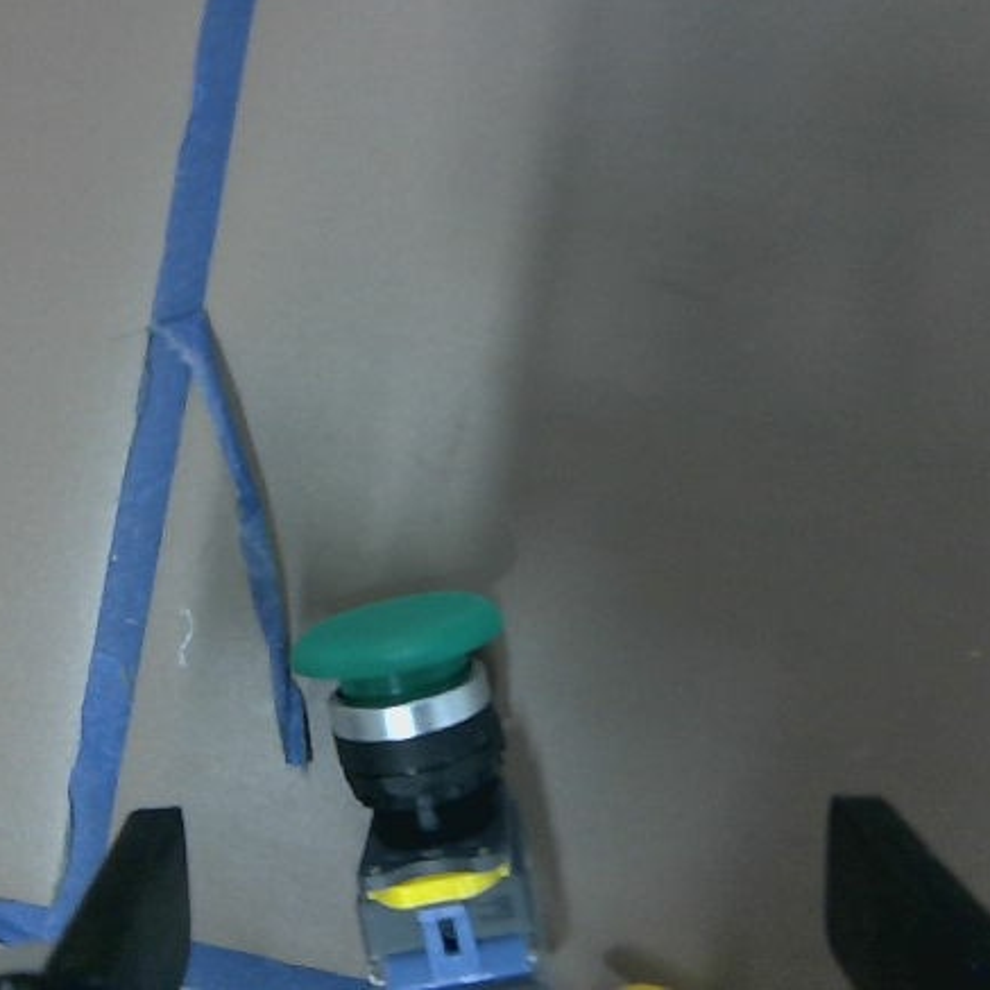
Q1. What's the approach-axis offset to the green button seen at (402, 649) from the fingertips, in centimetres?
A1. 1.7cm.

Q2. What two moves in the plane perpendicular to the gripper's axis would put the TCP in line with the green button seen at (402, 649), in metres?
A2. You'd move 0.015m left and 0.023m up.

